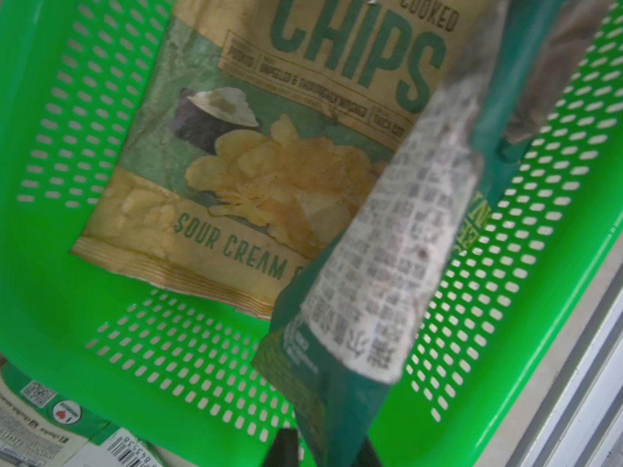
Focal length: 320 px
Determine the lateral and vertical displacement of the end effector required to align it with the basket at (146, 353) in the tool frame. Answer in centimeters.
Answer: left by 8.8 cm, down by 3.5 cm
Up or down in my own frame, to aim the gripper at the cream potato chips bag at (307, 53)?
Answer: up
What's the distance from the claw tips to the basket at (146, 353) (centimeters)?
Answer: approx 11.7 cm
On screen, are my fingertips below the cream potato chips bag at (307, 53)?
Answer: yes
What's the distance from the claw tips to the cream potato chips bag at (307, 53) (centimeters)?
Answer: approx 19.4 cm
